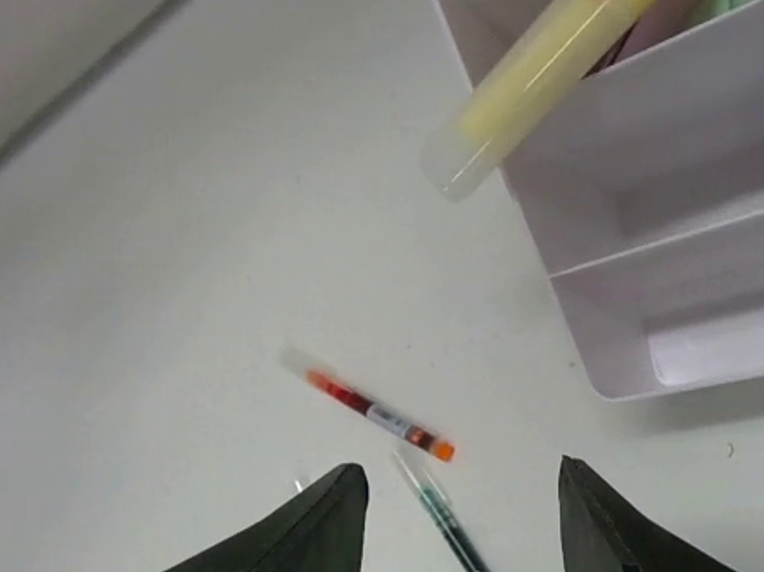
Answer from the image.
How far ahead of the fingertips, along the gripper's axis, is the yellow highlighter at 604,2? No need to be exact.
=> 0.12 metres
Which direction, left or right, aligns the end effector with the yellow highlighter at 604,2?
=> right
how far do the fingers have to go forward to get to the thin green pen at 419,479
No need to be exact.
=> 0.13 metres
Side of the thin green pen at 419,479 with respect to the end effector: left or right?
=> left
